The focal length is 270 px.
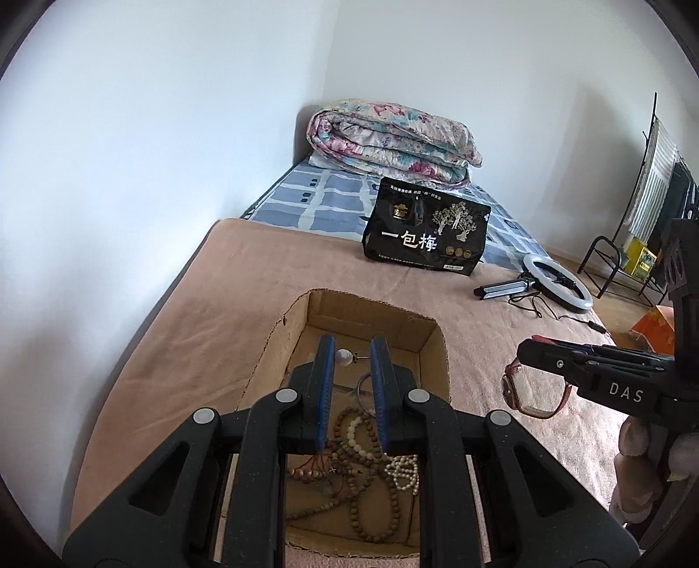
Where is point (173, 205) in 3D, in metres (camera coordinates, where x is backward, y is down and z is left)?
(-0.329, -0.104, 0.263)

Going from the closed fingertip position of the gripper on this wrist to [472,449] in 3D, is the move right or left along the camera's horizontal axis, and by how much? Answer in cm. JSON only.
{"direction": "right", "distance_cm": 3.5}

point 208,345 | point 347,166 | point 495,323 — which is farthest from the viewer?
point 347,166

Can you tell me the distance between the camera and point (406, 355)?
0.331m

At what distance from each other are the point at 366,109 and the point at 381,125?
9.0cm

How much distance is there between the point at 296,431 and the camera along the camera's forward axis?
0.207 ft

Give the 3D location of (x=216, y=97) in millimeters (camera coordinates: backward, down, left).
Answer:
(-344, -303, 229)

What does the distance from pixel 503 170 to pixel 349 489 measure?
180.6cm

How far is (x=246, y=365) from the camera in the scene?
277 mm

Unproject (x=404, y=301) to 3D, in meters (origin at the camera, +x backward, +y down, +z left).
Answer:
(-0.427, 0.042, -0.087)

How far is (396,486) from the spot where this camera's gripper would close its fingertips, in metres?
0.174

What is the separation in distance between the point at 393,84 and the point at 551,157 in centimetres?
116.7

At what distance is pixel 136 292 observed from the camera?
27.1 centimetres

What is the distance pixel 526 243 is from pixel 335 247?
0.770 metres

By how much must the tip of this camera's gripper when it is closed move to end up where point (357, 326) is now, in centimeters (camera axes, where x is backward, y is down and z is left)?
(-20.2, 2.9, -0.9)

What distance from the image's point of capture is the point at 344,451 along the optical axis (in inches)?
8.40

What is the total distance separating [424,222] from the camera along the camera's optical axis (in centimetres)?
47.8

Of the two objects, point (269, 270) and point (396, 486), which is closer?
point (396, 486)

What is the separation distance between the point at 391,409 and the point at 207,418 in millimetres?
54

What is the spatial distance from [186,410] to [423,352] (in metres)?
0.285

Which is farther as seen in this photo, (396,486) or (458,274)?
(458,274)

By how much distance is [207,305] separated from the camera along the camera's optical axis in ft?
1.104

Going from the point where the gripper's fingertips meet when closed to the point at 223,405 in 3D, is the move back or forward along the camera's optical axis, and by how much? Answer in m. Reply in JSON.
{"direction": "forward", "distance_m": 0.100}

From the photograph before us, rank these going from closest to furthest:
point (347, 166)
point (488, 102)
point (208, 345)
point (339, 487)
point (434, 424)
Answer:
1. point (434, 424)
2. point (339, 487)
3. point (208, 345)
4. point (347, 166)
5. point (488, 102)

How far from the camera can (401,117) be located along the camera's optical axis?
90.8cm

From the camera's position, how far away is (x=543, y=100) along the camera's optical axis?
110.4cm

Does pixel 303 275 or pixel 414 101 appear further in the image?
pixel 414 101
